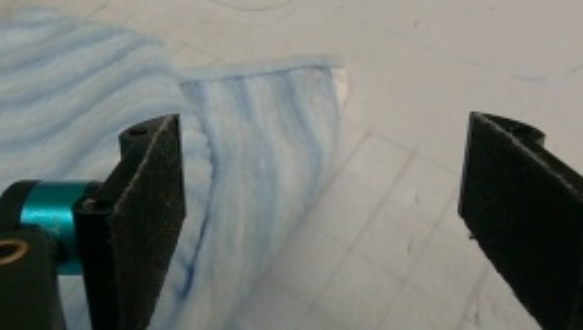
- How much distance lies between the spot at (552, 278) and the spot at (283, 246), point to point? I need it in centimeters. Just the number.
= 10.0
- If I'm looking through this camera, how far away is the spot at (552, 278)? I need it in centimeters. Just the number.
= 7.8
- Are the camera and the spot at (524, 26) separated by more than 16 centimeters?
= yes
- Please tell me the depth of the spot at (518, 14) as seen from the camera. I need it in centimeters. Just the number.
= 23.7
